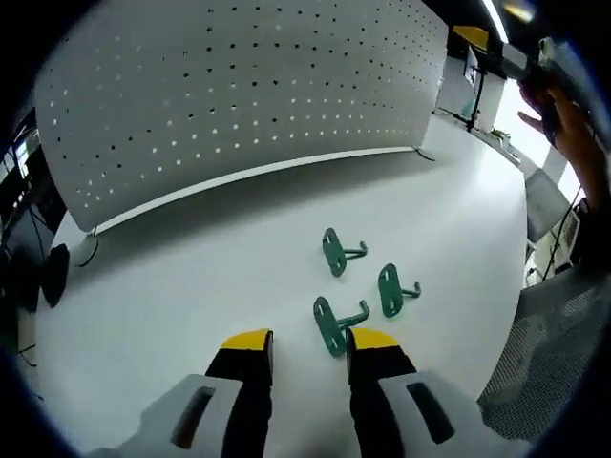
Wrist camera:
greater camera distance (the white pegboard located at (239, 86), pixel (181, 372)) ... the white pegboard located at (239, 86)
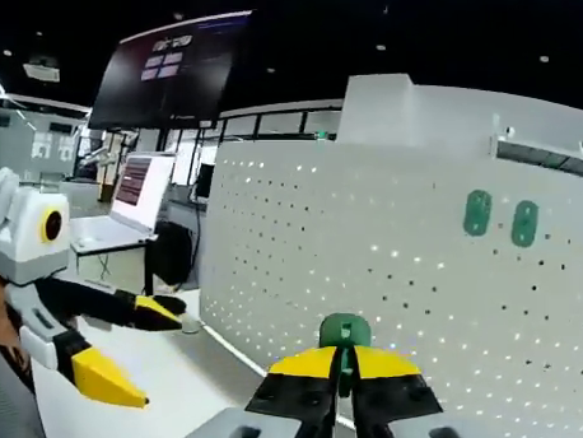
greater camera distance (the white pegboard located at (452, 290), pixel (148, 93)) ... pixel (148, 93)
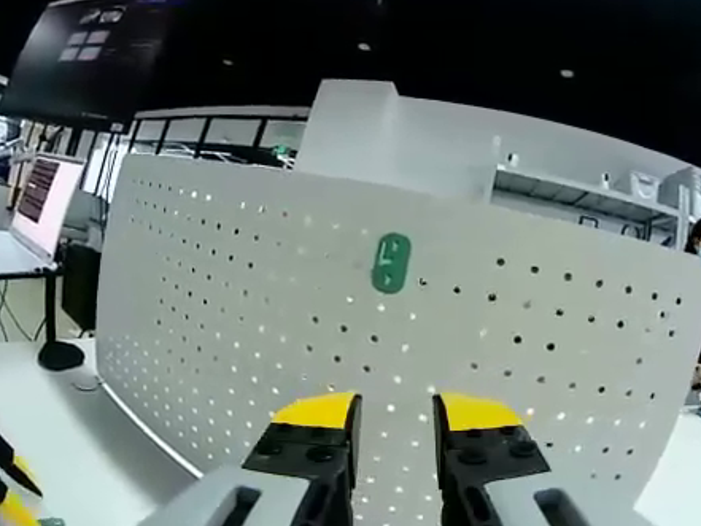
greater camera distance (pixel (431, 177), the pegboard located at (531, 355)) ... pixel (431, 177)
